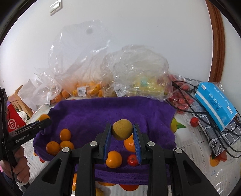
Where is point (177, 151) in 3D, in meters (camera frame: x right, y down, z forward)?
(0.047, 0.042, 0.061)

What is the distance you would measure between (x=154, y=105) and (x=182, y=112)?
0.093m

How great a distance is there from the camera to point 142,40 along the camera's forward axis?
1.027 feet

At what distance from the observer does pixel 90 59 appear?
8.93 inches

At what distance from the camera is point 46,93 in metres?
0.303

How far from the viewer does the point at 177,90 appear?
0.257m

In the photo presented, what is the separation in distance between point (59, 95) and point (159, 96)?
41.5 centimetres

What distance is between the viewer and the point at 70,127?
237 millimetres

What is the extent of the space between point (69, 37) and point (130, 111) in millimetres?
290

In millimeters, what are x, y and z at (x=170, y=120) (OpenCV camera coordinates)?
(124, 45, 211)

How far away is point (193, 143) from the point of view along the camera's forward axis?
152 mm

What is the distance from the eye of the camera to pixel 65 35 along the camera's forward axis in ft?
0.587

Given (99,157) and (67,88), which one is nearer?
(99,157)

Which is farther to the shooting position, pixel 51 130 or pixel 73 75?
pixel 73 75

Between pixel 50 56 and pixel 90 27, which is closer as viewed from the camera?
pixel 50 56

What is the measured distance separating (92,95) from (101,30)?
22.9cm

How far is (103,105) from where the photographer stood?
0.279m
